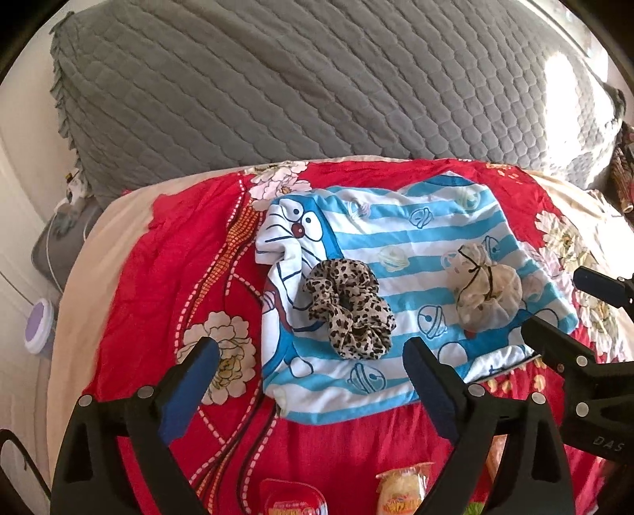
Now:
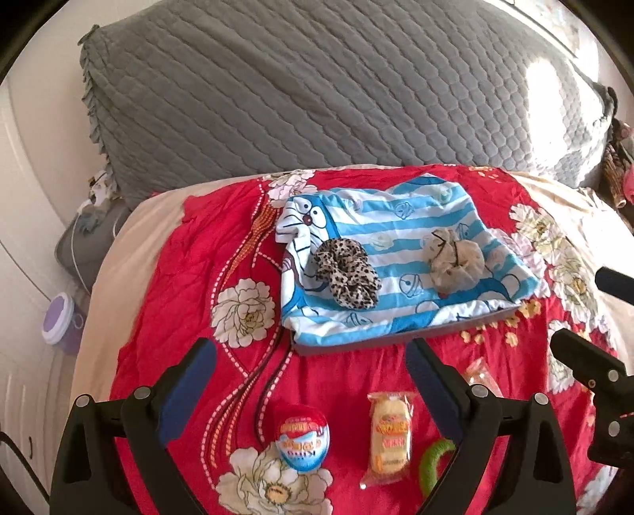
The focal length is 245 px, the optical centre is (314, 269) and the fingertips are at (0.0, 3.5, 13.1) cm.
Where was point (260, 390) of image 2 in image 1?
[241, 459]
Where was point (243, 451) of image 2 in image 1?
out of view
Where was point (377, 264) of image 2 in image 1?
[390, 292]
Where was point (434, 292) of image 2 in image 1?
[459, 329]
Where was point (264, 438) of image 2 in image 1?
[250, 510]
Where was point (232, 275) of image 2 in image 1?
[201, 305]
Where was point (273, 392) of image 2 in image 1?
[257, 462]
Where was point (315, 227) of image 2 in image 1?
[308, 240]
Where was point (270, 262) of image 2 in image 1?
[249, 289]
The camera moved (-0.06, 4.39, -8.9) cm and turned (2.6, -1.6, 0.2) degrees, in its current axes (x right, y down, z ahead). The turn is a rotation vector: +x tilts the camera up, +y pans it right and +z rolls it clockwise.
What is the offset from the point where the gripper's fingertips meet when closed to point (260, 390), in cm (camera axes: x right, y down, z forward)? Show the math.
In image 1: (241, 459)
Lens distortion: too large to triangulate
Estimated depth ≈ 24.9 cm
Right of the camera ≈ -6.1 cm
Down from the camera ≈ 13.7 cm
From the fingertips = (right, down, depth) - fingertips = (-6.1, 13.7, 24.9) - (0.0, 3.5, 13.1) = (-6.1, 10.2, 11.8) cm
Is that point where the fingertips would close? no
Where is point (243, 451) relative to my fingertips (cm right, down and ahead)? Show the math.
In image 1: out of view, so can't triangulate
Estimated depth ≈ 20.2 cm
Right of the camera ≈ -7.6 cm
Down from the camera ≈ 19.6 cm
From the fingertips = (right, down, depth) - fingertips = (-7.6, 19.6, 20.2) - (0.0, 3.5, 13.1) = (-7.6, 16.1, 7.1) cm
Is that point where the fingertips would close? no
